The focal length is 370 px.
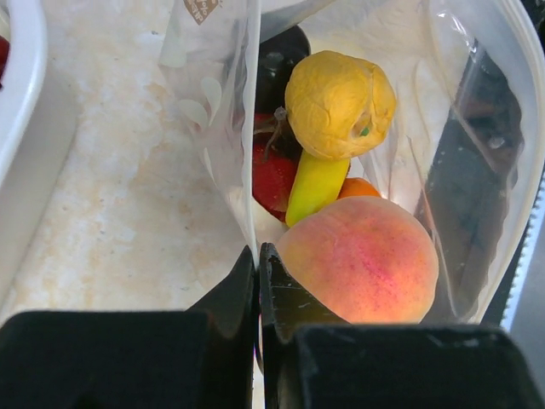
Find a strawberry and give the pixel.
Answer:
(272, 175)

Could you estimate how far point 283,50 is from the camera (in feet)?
0.756

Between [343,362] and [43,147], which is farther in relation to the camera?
[43,147]

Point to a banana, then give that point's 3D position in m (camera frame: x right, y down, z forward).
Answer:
(314, 182), at (0.023, -0.012, 0.208)

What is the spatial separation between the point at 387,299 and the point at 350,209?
1.66 inches

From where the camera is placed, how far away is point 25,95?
17.9cm

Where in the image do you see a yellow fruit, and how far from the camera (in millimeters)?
[339,102], 184 millimeters

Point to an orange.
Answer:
(359,187)

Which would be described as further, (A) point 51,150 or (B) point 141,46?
(B) point 141,46

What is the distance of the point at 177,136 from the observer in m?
0.339

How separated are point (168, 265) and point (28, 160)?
0.140m

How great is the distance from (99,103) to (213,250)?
17.0 centimetres

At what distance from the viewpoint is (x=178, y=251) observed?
12.94 inches

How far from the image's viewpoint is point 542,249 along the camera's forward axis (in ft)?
1.269

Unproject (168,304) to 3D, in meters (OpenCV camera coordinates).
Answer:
(-0.093, 0.089, 0.323)

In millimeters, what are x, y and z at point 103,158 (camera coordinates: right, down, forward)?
(-152, -41, 325)

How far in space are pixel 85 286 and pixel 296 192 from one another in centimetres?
21.7

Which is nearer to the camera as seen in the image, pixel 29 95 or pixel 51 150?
pixel 29 95

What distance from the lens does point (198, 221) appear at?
0.334 metres

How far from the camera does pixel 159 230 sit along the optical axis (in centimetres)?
32.8

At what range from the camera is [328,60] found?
195 mm
